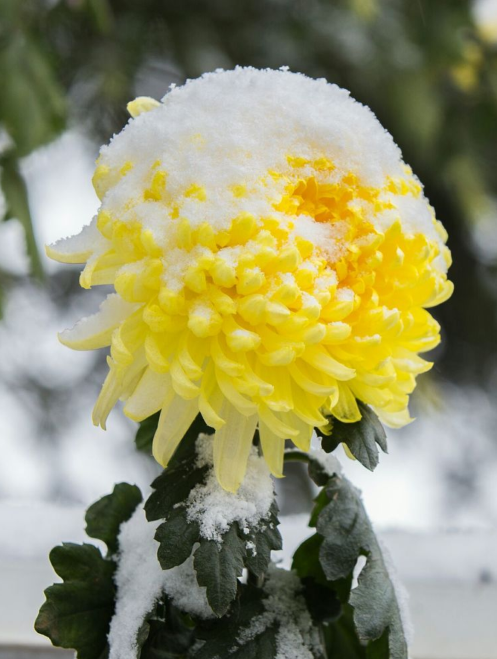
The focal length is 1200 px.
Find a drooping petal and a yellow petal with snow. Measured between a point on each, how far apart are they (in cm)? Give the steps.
Drooping petal: pixel (233, 447), depth ≈ 34.3 cm
Yellow petal with snow: pixel (97, 325), depth ≈ 35.4 cm
Difference across the image ≈ 5.3 cm
Depth difference = 35.4 - 34.3 = 1.1 cm
Total distance = √(difference across the image² + depth difference²) = √(5.3² + 1.1²) = 5.4 cm
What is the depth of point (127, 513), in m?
0.409
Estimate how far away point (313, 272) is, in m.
0.335
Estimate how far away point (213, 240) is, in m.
0.334
